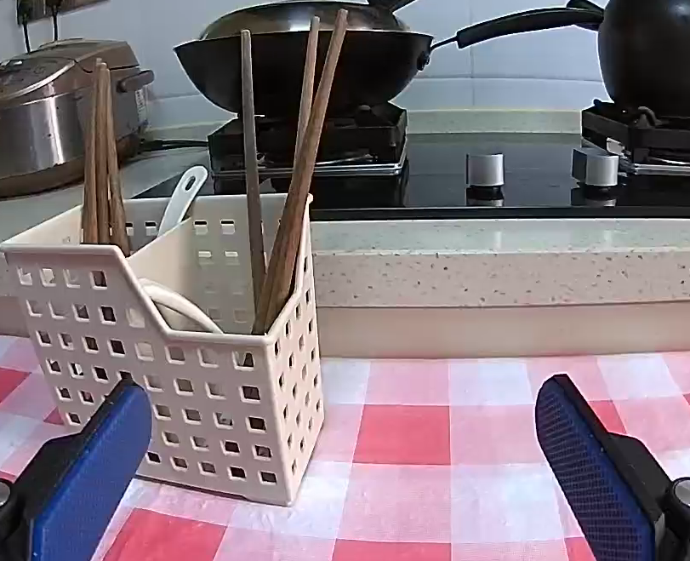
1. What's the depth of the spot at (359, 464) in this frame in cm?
about 29 centimetres
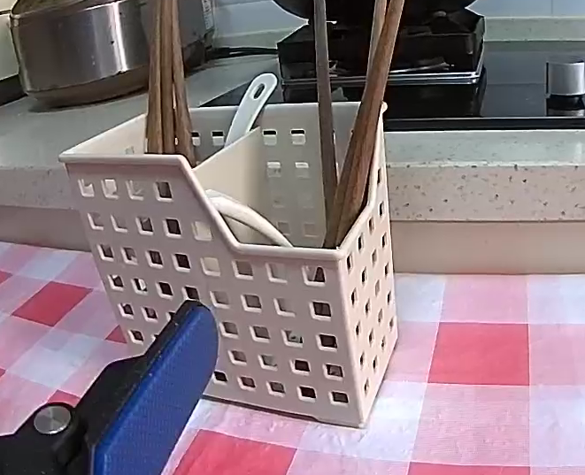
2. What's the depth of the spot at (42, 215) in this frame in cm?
about 51 centimetres
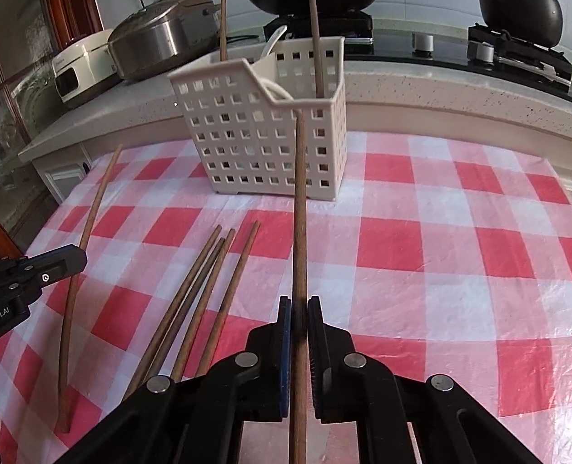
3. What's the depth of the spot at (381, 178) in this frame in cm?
about 29 centimetres
